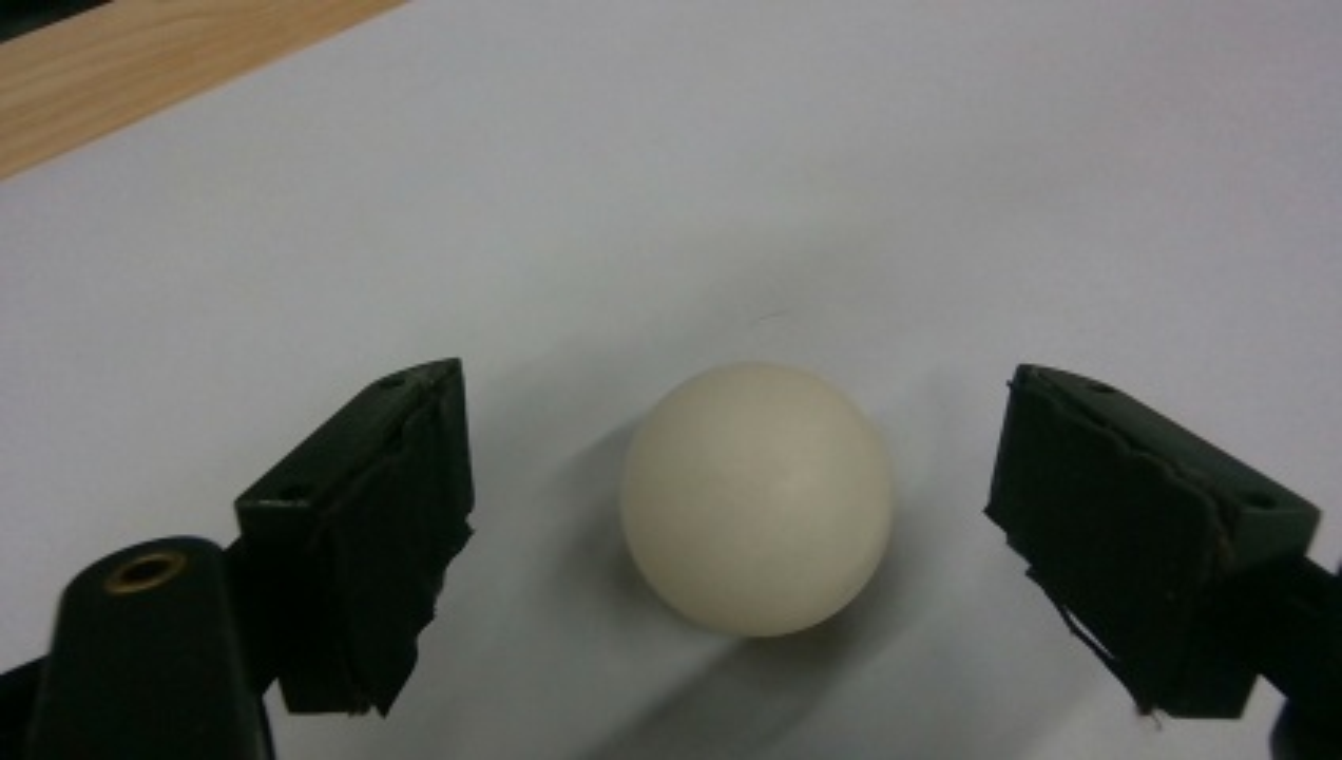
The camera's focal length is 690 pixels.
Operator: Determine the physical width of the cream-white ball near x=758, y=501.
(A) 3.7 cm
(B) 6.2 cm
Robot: (A)
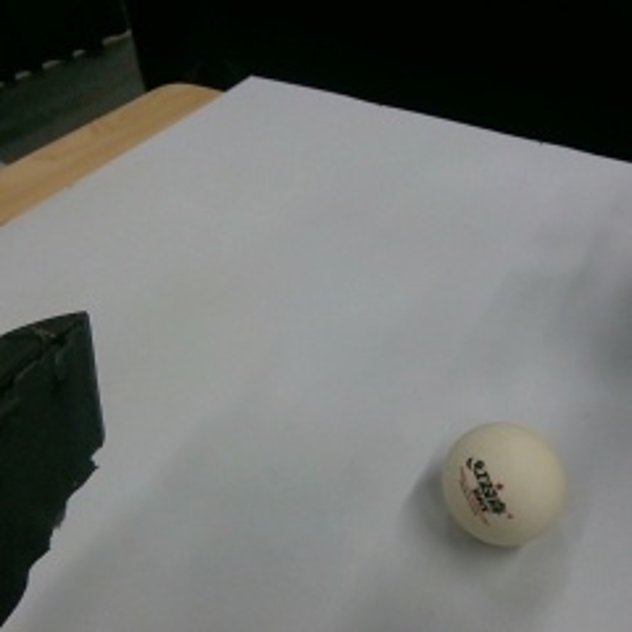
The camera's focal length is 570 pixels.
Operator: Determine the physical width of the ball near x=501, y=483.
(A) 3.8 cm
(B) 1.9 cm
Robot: (A)
